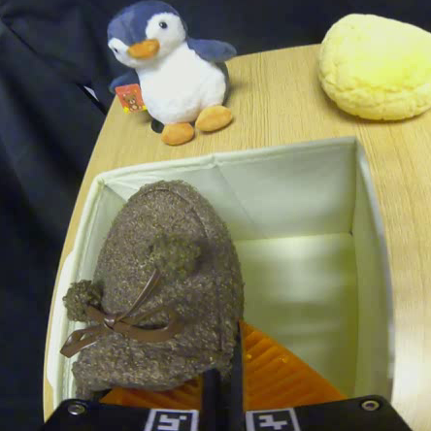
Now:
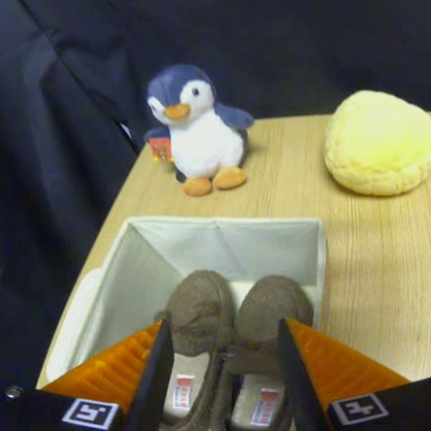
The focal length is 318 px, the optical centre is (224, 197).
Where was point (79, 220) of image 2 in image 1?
[53, 198]
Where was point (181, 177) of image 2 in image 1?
[157, 126]
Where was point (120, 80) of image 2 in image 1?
[78, 41]
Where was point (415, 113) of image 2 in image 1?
[417, 31]
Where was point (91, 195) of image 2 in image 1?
[63, 169]
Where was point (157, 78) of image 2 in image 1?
[116, 17]
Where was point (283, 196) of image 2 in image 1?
[279, 132]
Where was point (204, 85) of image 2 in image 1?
[172, 18]
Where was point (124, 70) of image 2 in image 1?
[81, 31]
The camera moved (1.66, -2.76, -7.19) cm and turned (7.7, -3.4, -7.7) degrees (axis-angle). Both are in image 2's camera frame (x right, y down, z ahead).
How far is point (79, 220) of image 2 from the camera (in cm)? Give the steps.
Match in image 1: (53, 198)
Lens distortion: too large to triangulate
Depth by eye ≈ 89.9 cm
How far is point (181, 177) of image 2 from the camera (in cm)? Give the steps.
Match in image 1: (157, 126)
Lens distortion: too large to triangulate
Depth by eye ≈ 57.5 cm
